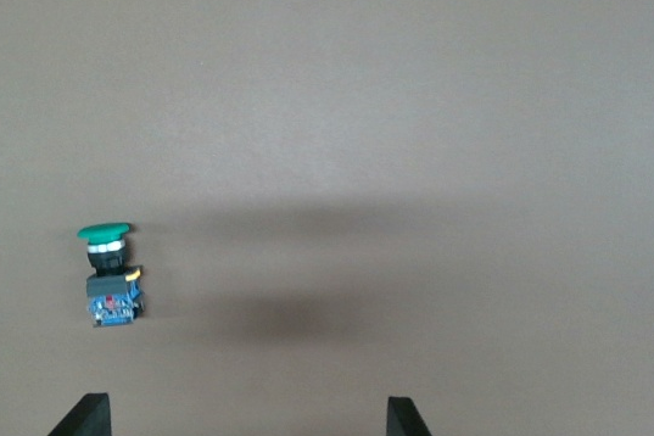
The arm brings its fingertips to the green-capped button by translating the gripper 12.1 cm to the left, 4.1 cm up and 20.1 cm forward.
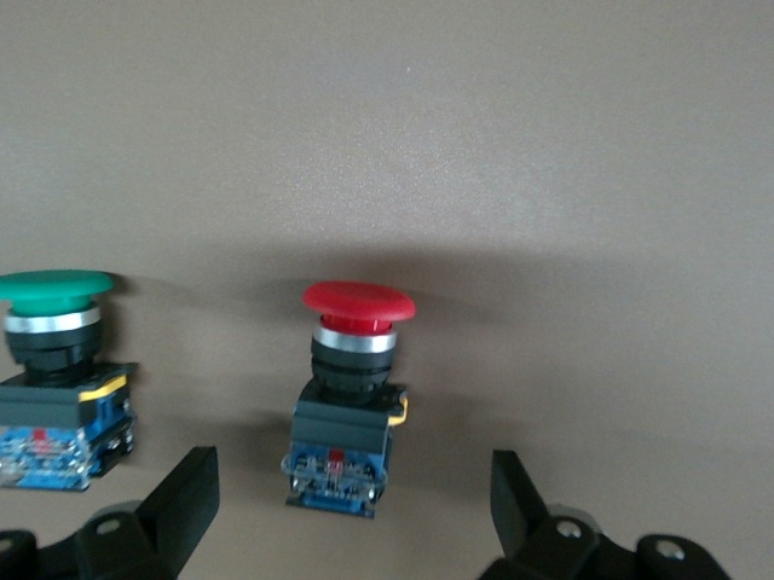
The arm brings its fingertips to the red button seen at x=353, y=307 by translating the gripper 0.1 cm to the left, 5.5 cm up and 0.4 cm back.
